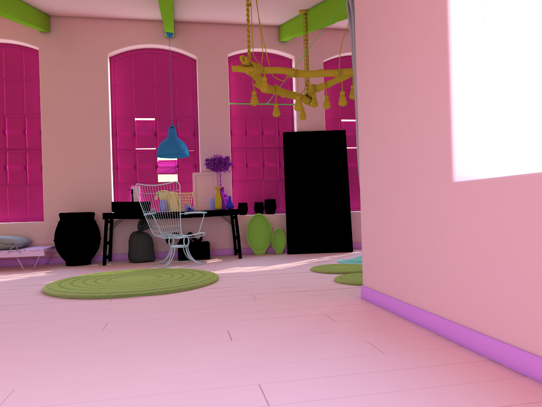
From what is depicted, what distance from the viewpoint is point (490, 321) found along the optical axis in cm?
241

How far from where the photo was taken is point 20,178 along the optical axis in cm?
792

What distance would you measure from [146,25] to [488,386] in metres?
7.87

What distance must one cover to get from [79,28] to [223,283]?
5.44 metres

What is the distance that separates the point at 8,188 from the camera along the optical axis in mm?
7881

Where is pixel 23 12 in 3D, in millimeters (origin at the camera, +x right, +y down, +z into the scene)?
(-3407, -2702, 6462)

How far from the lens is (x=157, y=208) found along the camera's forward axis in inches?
328

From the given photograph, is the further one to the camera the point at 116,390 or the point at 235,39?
the point at 235,39

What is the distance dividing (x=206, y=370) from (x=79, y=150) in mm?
6498

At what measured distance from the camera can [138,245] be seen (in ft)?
24.6

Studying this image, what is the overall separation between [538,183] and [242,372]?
1.63 meters

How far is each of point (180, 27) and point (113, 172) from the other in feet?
9.18

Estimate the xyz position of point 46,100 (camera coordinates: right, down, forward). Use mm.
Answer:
(-3725, -1792, 7800)

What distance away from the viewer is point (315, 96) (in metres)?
6.40

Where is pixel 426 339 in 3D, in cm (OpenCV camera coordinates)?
(92, 77, 279)

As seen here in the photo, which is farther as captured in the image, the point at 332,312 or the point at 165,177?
the point at 165,177

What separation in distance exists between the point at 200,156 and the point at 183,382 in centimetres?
638

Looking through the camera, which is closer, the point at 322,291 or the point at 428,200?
the point at 428,200

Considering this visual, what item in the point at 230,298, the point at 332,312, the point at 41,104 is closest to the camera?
the point at 332,312

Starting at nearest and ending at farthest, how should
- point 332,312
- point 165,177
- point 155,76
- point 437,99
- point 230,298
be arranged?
point 437,99 < point 332,312 < point 230,298 < point 155,76 < point 165,177

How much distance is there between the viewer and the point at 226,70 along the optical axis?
8380 mm

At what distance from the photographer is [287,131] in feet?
28.9

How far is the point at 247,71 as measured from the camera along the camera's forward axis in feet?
17.4
